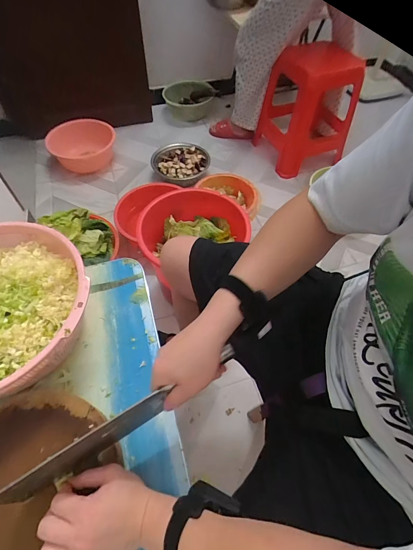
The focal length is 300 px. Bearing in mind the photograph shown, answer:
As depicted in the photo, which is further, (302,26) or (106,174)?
(106,174)

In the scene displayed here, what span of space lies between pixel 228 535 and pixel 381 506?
0.219 m

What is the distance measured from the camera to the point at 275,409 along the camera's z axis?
47.3cm

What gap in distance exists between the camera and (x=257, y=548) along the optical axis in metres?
0.263

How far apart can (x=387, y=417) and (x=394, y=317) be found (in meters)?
0.108

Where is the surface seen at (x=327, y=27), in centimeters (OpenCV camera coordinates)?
(53.0, -108.7, 131.3)

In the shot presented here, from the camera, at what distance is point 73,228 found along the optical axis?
1022 millimetres

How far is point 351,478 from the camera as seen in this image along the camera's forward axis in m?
0.409

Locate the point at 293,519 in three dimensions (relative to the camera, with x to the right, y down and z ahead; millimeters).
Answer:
(120, 338, 412)

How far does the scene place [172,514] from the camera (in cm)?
32.9

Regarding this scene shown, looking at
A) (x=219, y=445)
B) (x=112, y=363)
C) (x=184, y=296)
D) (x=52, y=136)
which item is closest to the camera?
(x=112, y=363)

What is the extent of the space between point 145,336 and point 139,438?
16.4 cm

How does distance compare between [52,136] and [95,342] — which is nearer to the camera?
[95,342]

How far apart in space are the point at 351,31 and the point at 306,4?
263mm

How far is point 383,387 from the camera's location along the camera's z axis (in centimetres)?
32.6

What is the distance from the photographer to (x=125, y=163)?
149.5 centimetres

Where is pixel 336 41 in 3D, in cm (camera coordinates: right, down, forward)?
(49.1, -88.2, 112.8)

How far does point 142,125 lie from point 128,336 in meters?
1.400

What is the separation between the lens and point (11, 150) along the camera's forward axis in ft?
4.861

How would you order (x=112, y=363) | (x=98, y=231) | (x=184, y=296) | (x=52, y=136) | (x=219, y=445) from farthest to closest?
(x=52, y=136) > (x=98, y=231) > (x=219, y=445) > (x=184, y=296) > (x=112, y=363)

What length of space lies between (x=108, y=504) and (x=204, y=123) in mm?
1702

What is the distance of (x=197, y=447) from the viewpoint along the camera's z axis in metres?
0.839
